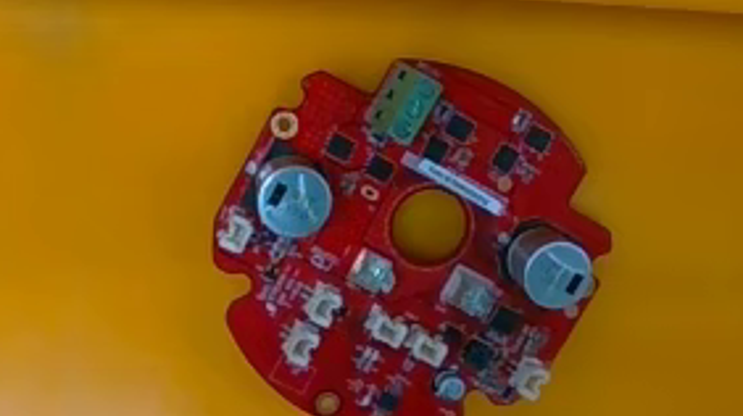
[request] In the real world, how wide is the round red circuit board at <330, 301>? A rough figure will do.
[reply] Roughly 9 centimetres.
